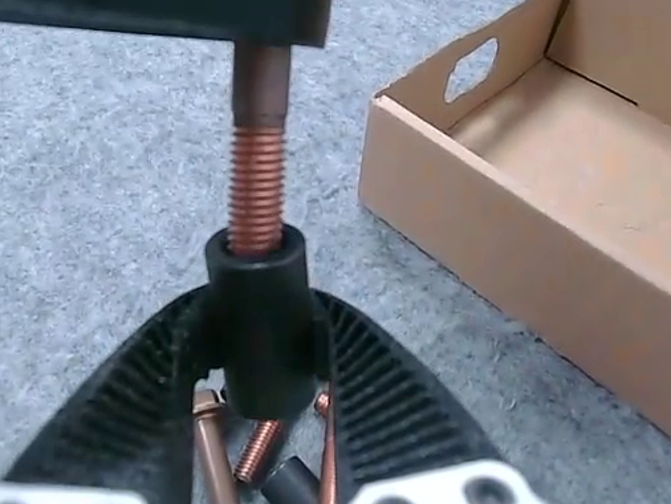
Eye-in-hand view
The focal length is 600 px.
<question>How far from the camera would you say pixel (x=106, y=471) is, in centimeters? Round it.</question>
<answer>8 centimeters.</answer>
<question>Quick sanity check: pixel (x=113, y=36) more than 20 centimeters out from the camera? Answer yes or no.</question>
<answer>Yes.</answer>
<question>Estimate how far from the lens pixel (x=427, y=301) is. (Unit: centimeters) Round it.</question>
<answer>27 centimeters.</answer>
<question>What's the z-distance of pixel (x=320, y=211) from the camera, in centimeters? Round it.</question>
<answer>30 centimeters.</answer>
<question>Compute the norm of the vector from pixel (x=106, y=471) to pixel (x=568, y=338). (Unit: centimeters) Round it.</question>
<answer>21 centimeters.</answer>
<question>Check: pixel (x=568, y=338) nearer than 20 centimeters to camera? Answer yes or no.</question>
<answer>No.</answer>
